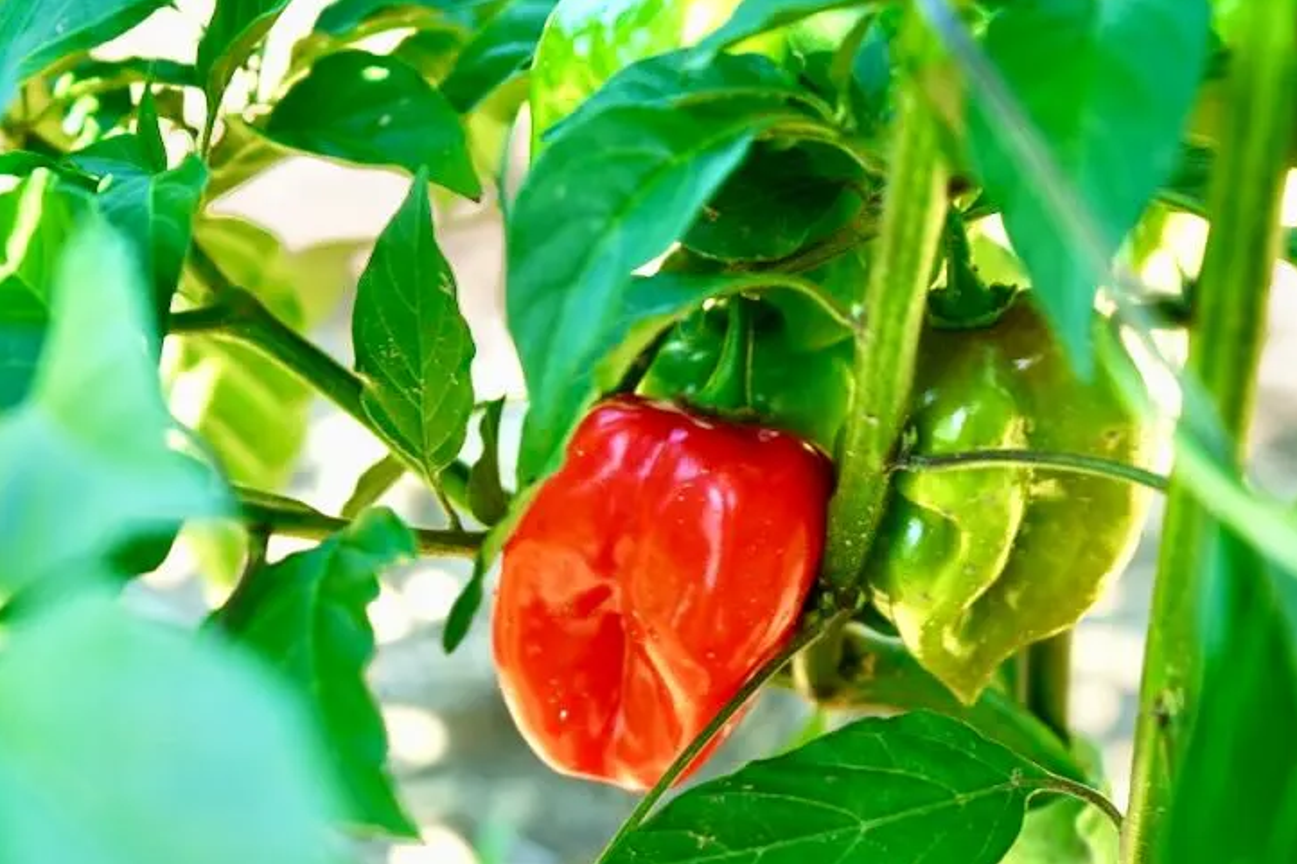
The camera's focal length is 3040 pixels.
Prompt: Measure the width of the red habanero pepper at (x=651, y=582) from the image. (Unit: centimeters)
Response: 3.9 cm.

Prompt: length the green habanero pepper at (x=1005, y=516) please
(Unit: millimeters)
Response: 50 mm.

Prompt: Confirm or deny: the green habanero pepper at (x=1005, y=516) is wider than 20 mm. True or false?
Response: True.

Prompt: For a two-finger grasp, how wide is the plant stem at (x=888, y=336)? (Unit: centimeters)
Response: 0.6 cm.

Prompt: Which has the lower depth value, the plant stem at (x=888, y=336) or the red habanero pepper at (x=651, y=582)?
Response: The plant stem.

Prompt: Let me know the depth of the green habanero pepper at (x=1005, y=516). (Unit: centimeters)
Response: 39.8 cm.

